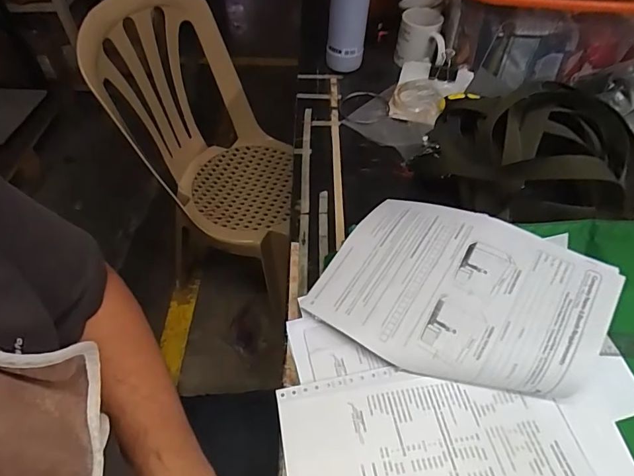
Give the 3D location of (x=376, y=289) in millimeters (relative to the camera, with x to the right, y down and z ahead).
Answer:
(67, 58, 511)

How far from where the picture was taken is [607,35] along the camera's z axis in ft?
2.402

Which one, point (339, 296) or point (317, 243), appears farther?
point (317, 243)

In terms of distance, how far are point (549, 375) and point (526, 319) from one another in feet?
0.178

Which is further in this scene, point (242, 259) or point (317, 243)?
point (242, 259)

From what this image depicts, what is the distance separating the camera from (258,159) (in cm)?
118.6

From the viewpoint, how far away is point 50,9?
1.724 meters

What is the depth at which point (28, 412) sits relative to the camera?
0.198 m

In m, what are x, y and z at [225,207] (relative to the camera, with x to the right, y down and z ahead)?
(-0.242, -0.083, 1.074)

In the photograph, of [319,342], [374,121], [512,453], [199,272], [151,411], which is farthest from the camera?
[199,272]

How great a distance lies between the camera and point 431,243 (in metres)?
0.536

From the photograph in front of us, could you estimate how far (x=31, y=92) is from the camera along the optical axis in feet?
5.752

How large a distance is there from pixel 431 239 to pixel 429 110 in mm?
315

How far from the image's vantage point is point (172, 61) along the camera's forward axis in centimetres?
106.2

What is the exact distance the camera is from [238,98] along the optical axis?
118.3 cm

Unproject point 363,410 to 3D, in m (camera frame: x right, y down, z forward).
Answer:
(0.046, 0.177, 0.465)

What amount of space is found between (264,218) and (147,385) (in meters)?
0.702

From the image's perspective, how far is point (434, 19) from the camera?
2.678 feet

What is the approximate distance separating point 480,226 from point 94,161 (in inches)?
70.18

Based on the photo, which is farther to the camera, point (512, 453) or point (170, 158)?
point (170, 158)

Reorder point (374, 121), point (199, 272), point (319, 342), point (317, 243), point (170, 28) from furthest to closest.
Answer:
point (199, 272), point (170, 28), point (374, 121), point (317, 243), point (319, 342)

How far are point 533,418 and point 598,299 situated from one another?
0.454 ft

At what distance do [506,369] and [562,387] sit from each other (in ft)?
0.169
